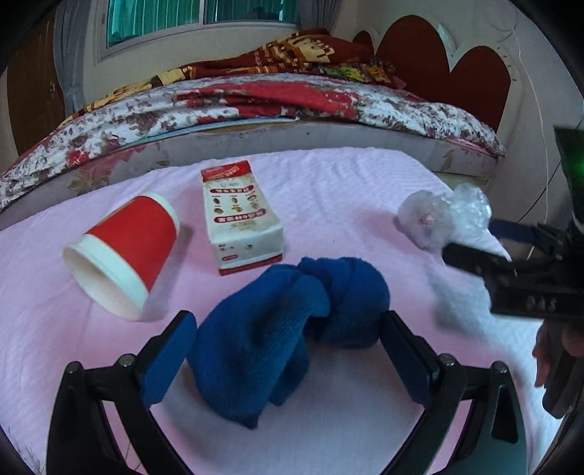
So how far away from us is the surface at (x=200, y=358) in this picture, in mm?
Depth: 101mm.
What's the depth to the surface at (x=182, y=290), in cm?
15.0cm, roughly.
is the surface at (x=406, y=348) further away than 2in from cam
yes
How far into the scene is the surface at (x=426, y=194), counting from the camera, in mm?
167mm, roughly.
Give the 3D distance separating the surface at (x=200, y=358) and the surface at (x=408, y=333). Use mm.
Close to 102mm.
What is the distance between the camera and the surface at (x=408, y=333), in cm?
I'd say 8.3cm.
